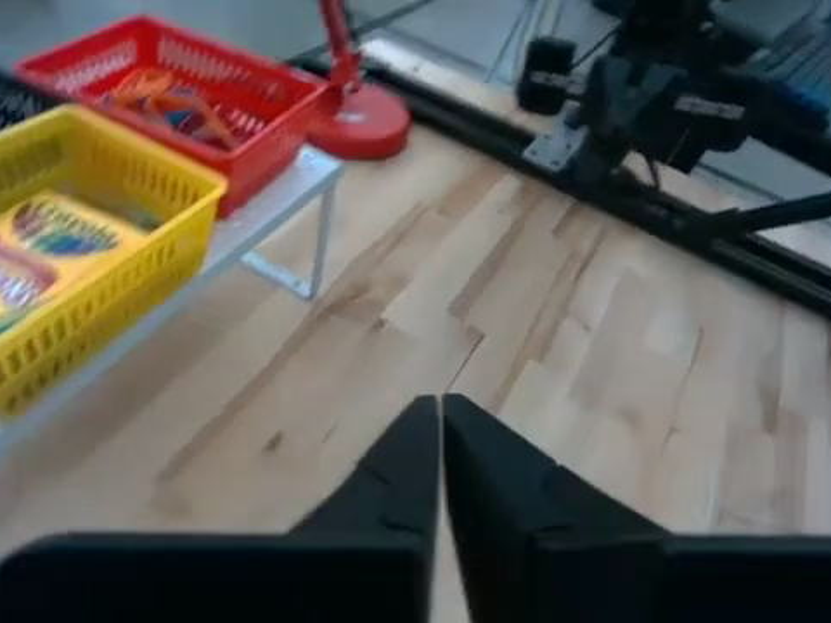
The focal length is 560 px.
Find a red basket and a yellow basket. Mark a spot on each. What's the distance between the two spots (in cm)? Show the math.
Red basket: pixel (260, 94), depth ≈ 38.3 cm
Yellow basket: pixel (68, 153), depth ≈ 31.0 cm
Gap across the image ≈ 10.9 cm
Depth gap = 38.3 - 31.0 = 7.3 cm
Distance = sqrt(gap across the image^2 + depth gap^2) = sqrt(10.9^2 + 7.3^2) = 13.1 cm
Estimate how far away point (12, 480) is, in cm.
35.5
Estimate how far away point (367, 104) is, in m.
0.693
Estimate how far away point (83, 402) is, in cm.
40.0
